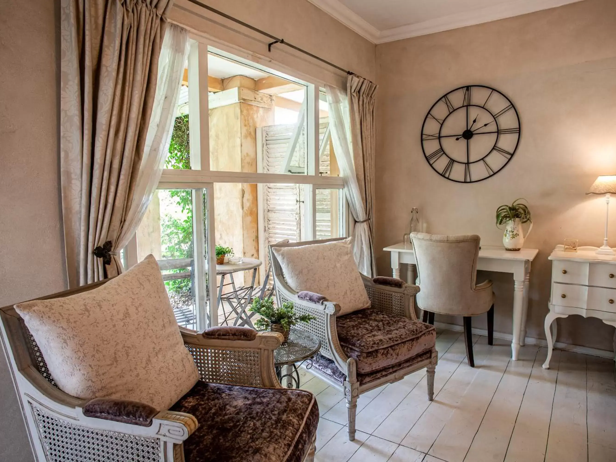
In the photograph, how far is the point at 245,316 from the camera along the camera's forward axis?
3240 mm

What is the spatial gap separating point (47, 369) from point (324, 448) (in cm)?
130

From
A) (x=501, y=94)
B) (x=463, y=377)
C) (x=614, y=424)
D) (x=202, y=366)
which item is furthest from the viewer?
(x=501, y=94)

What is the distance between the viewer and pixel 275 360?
1.80 meters

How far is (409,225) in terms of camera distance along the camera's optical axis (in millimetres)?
3806

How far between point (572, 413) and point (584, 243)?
1.36 meters

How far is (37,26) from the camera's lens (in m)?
1.64

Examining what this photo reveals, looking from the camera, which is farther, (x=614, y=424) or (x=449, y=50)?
(x=449, y=50)

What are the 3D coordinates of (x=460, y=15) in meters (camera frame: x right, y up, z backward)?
(1.27, 1.80, -3.37)

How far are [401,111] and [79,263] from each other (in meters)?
3.03

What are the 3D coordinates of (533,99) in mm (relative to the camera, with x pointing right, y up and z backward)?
(1789, 1044, -3193)

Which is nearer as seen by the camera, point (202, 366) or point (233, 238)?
point (202, 366)

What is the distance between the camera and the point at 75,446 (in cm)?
116

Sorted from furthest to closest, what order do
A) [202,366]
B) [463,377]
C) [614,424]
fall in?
1. [463,377]
2. [614,424]
3. [202,366]

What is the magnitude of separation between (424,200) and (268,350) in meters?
2.56

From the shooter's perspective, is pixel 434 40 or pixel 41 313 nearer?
pixel 41 313

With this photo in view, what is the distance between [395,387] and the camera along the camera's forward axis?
2.60m

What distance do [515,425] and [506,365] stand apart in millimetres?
812

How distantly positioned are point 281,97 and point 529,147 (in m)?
2.03

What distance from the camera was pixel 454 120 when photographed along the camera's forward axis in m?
3.52

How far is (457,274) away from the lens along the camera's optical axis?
2.76 m

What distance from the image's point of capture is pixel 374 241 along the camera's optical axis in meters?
4.01

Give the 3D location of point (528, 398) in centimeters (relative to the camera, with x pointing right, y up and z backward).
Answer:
(134, -101, -245)
